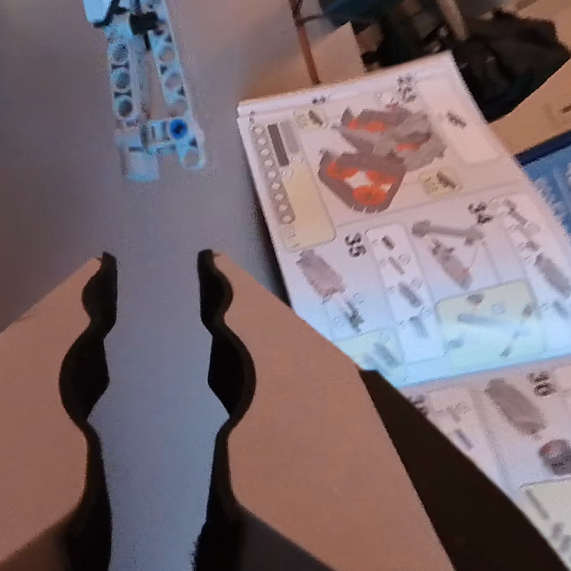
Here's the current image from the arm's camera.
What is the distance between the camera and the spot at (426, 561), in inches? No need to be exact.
about 3in
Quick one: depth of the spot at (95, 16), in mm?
about 156mm
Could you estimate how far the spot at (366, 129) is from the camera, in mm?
about 333mm
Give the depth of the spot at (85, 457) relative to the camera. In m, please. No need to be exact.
about 0.07m
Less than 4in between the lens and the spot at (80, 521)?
yes
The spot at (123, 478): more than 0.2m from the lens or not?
no
